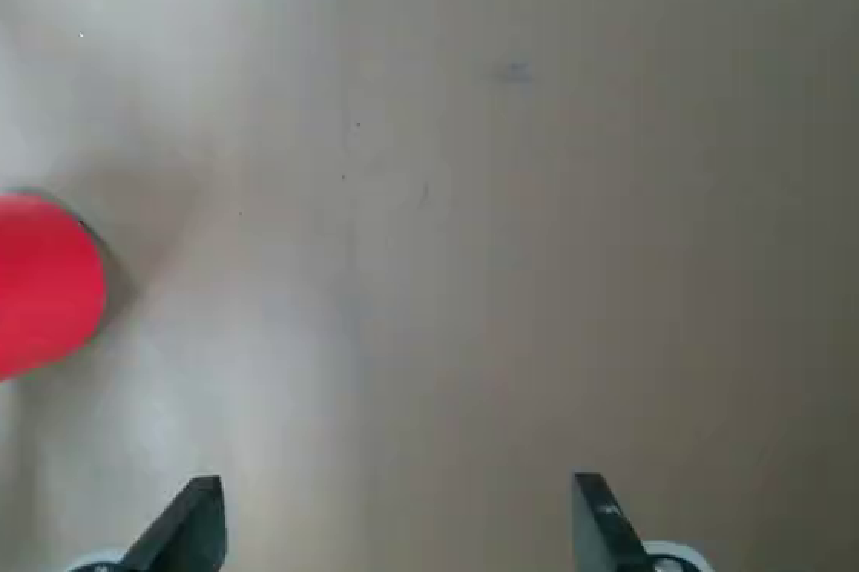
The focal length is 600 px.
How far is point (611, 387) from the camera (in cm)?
62.9
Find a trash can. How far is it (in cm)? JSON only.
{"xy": [13, 295], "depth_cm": 50.0}
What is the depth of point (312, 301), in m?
0.632
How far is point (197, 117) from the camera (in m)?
0.611
